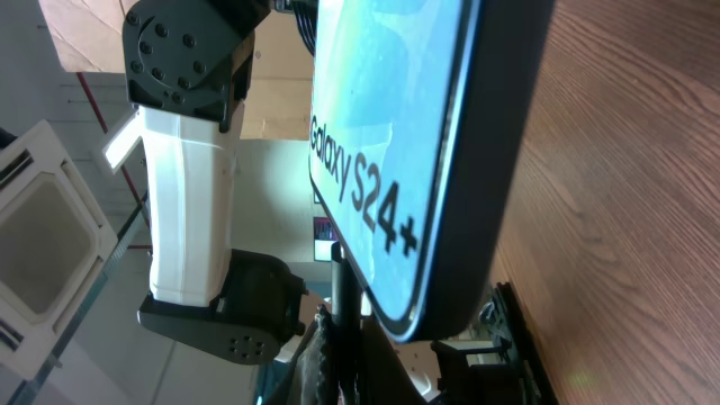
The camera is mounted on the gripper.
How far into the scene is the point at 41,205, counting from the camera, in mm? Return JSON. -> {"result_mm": 1817}
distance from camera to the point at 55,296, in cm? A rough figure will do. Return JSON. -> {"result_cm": 192}
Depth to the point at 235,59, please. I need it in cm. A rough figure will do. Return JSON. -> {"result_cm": 21}
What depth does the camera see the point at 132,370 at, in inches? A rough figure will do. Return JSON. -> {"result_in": 136}
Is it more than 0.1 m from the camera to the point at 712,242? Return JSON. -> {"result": true}
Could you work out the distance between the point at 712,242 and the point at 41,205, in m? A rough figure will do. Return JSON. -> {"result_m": 2.41}
